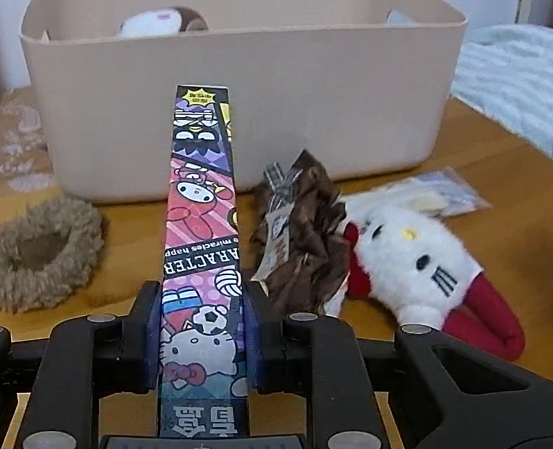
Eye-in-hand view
### For pixel (x=281, y=22) and pixel (x=357, y=190), which is farther from the camera?
pixel (x=281, y=22)

### Along the viewing direction, how far away is pixel (x=408, y=381) in centimetres? Leave out the unit.
9.2

### nearer the camera? pixel (x=446, y=133) or pixel (x=40, y=27)
pixel (x=40, y=27)

### Not the pixel distance, the real one: how far is pixel (x=446, y=133) from pixel (x=408, y=381) in centimetres? Leave out the unit.
38.8

### If you stretched a string from pixel (x=281, y=22) straight to pixel (x=244, y=192), how long would it be in centimetres? Leave out the unit.
21.1

### camera to pixel (x=407, y=184) distance pls
Measure in centimetres. Leave out the unit.
34.6

